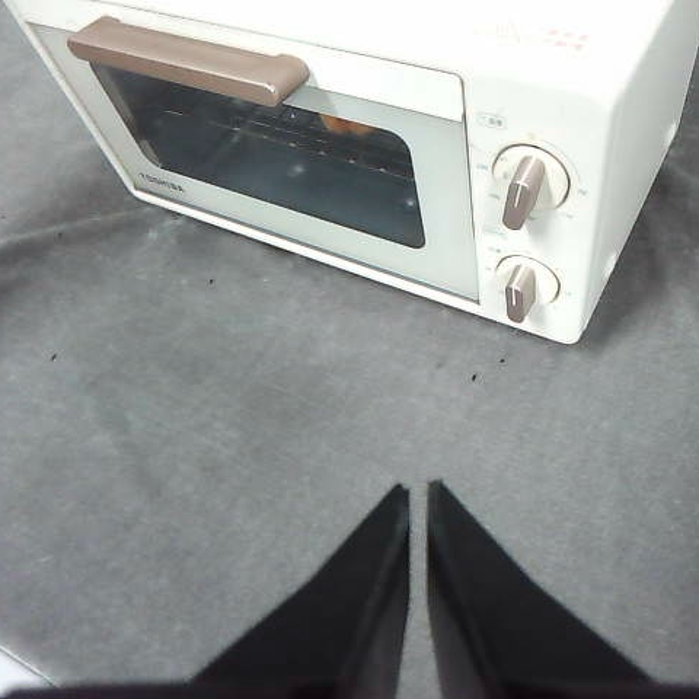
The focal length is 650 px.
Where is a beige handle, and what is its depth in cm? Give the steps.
Pixel: (230, 72)
Edges: (183, 83), (192, 39)
Size in pixels = sqrt((192 - 183)^2 + (83 - 39)^2) = 45 px
Physical size: about 2.4 cm
Depth = focal length * physical size / size in pixels = 650 * 2.4 / 45 = 34.7 cm
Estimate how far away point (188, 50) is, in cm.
33.3
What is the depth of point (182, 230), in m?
0.533
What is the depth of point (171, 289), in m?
0.500
